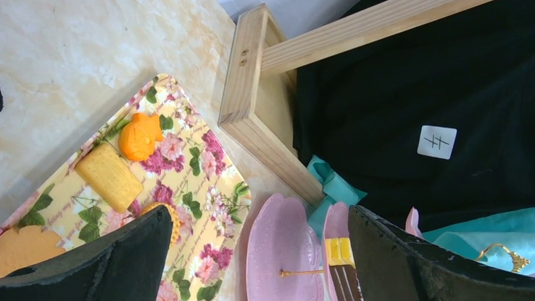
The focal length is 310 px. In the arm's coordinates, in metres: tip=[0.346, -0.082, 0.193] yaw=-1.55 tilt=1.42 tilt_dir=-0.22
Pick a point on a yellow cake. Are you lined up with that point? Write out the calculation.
Yellow cake: pixel (103, 170)
Spot straight below the gripper: (63, 248)
Offset right in the picture: about 0.009 m
Offset up in the picture: about 0.066 m
Picture right, in the arm's axes = (cos(yaw), sin(yaw)) = (cos(-1.55), sin(-1.55)) = (0.021, -1.000)
Picture up, in the arm's axes = (-sin(yaw), cos(yaw)) = (1.000, 0.021)
Move = offset right * picture right + offset up * picture up = 0.009 * (0.021, -1.000) + 0.066 * (1.000, 0.021) = (0.066, -0.008) m
New position = tip + move = (0.346, -0.082) + (0.066, -0.008) = (0.412, -0.090) m
Distance to move = sqrt(0.066^2 + (-0.008)^2) = 0.066 m
Lined up (within 0.02 m)? 0.066 >= 0.02, so no
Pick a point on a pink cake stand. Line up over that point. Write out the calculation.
Pink cake stand: pixel (284, 299)
Spot straight below the gripper: (63, 248)
Offset right in the picture: about 0.364 m
Offset up in the picture: about -0.025 m
Picture right, in the arm's axes = (cos(yaw), sin(yaw)) = (cos(-1.55), sin(-1.55)) = (0.021, -1.000)
Picture up, in the arm's axes = (-sin(yaw), cos(yaw)) = (1.000, 0.021)
Move = offset right * picture right + offset up * picture up = 0.364 * (0.021, -1.000) + (-0.025) * (1.000, 0.021) = (-0.017, -0.365) m
New position = tip + move = (0.346, -0.082) + (-0.017, -0.365) = (0.329, -0.447) m
Distance to move = sqrt((-0.017)^2 + (-0.365)^2) = 0.365 m
Lined up before moving (within 0.02 m)? 0.365 >= 0.02, so no
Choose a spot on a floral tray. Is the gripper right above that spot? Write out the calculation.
Floral tray: pixel (191, 177)
Spot straight below the gripper: (63, 248)
Offset right in the picture: about 0.120 m
Offset up in the picture: about 0.101 m
Picture right, in the arm's axes = (cos(yaw), sin(yaw)) = (cos(-1.55), sin(-1.55)) = (0.021, -1.000)
Picture up, in the arm's axes = (-sin(yaw), cos(yaw)) = (1.000, 0.021)
Move = offset right * picture right + offset up * picture up = 0.120 * (0.021, -1.000) + 0.101 * (1.000, 0.021) = (0.104, -0.118) m
New position = tip + move = (0.346, -0.082) + (0.104, -0.118) = (0.450, -0.200) m
Distance to move = sqrt(0.104^2 + (-0.118)^2) = 0.157 m
Lined up (within 0.02 m)? 0.157 >= 0.02, so no
